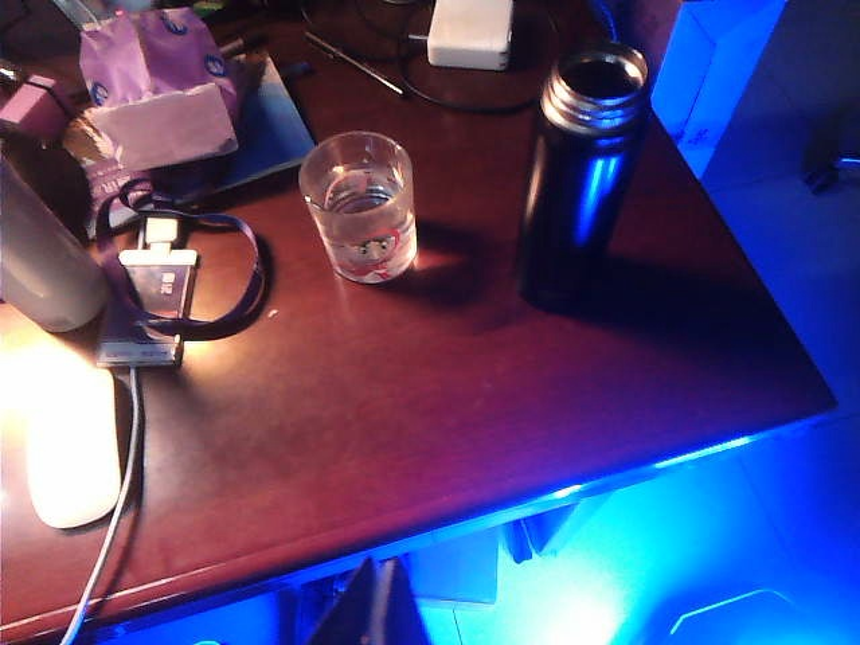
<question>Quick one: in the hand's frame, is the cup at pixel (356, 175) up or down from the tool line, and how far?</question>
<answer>down by 4.3 centimeters</answer>
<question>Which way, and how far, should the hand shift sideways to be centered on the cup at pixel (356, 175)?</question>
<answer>left by 5.7 centimeters</answer>
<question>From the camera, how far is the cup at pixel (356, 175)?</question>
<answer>approximately 45.3 centimeters</answer>
